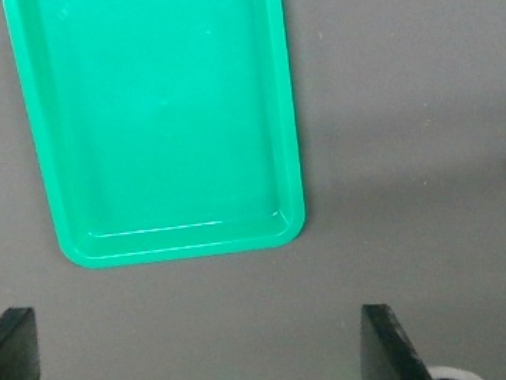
(1) Measure the sideways offset of the green tray @ (x=155, y=92) from the jaws.
A: right: 7.4 cm
B: left: 7.4 cm
Solution: B: left: 7.4 cm
(2) By how much should the gripper move forward to bring its tips level with the green tray @ (x=155, y=92)?
A: 41.7 cm
B: 19.4 cm
Solution: A: 41.7 cm
(3) In the end effector frame, what up/down move lines me up with the green tray @ (x=155, y=92)?
A: up: 6.8 cm
B: down: 6.8 cm
Solution: A: up: 6.8 cm
